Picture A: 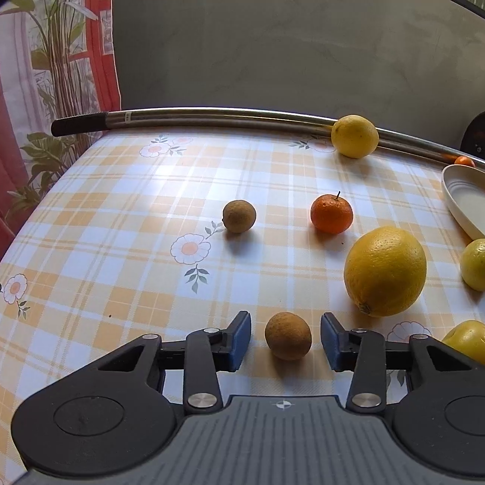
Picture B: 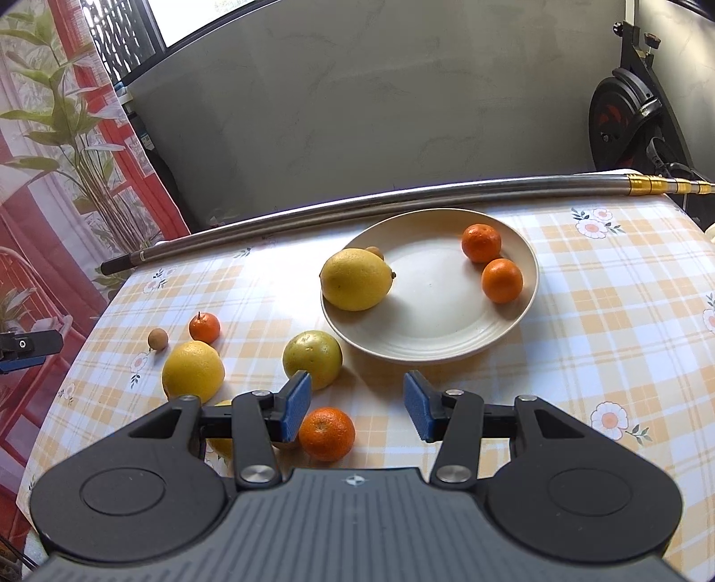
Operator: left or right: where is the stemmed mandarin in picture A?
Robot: Right
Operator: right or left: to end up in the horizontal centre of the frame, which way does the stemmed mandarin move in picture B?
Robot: Right
